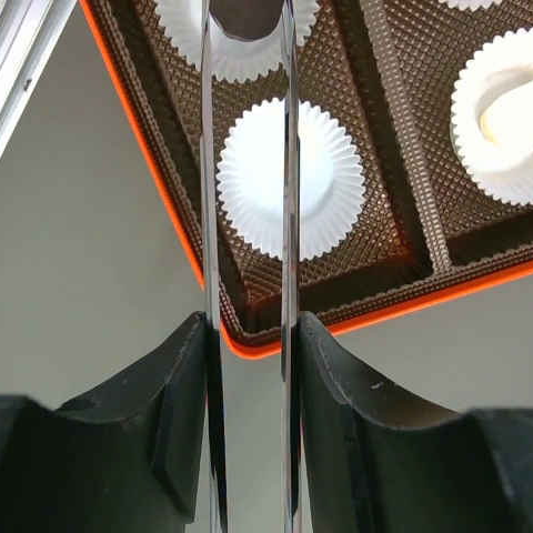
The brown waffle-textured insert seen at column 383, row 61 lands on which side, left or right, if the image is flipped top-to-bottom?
Right.

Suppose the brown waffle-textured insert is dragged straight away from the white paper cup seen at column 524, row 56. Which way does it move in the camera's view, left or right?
Left.

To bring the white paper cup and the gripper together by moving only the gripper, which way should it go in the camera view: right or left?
Right.

